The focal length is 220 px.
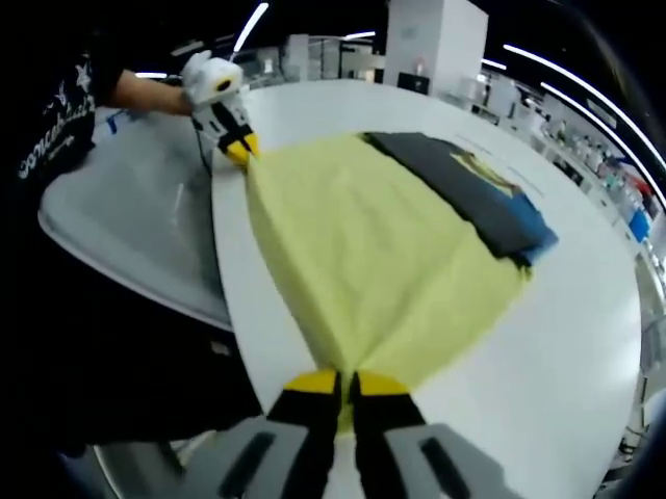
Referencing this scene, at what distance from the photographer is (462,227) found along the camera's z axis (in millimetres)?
210

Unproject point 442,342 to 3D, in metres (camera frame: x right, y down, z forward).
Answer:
(0.070, 0.053, 0.135)

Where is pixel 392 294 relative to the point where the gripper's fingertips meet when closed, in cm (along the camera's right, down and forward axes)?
(2.6, -3.5, 3.1)

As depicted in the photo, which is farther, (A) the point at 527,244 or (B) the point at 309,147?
(B) the point at 309,147

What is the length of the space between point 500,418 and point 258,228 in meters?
0.27

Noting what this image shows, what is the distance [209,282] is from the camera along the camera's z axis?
0.16 meters

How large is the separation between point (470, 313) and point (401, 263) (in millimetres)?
72

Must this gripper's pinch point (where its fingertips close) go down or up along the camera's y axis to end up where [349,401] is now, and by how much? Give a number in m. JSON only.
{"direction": "down", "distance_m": 0.019}

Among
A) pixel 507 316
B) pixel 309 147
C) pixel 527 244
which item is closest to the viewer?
pixel 507 316

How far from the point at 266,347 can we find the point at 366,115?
56.8cm

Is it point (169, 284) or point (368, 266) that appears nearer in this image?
point (169, 284)

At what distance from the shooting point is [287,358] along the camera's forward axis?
0.13 metres

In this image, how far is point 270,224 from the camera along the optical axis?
197 mm

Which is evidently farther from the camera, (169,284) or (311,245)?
(311,245)

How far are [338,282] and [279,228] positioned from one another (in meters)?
0.08

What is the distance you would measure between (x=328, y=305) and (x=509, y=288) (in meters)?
0.17

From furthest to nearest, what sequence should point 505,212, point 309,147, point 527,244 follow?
point 309,147 > point 505,212 > point 527,244

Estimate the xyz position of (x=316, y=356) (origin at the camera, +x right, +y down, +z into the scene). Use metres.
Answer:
(-0.017, 0.057, 0.132)

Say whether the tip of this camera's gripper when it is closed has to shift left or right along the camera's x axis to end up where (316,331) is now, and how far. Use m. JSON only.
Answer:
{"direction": "left", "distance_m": 0.028}

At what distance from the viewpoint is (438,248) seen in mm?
189

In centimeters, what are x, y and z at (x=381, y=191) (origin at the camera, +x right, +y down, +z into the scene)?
(4.5, -8.7, 24.1)

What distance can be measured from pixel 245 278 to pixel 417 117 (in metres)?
0.64

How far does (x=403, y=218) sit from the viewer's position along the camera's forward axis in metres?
0.21

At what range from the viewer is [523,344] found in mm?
132

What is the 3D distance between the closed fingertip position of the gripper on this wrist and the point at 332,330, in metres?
0.02

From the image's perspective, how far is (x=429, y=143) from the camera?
1.158 ft

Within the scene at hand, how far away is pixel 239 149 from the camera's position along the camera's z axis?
0.830 ft
